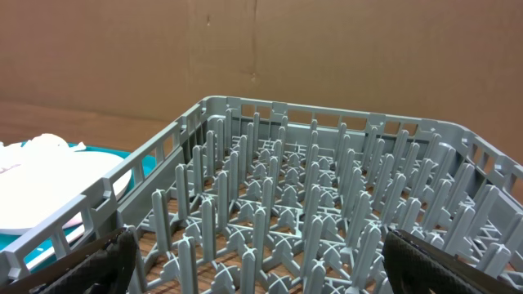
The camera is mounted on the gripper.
how much left or right till im lined up with the round white plate at <42, 183>
left 12.6 inches
how much left or right till im lined up with the grey rack at <288, 184>
right 1.7 inches
Along the approach direction, how far is the round white plate at <42, 183> past the fingertips?
10.1 inches
Distance the end effector must still advance to draw even with the grey rack at <288, 184>?
11.2 inches
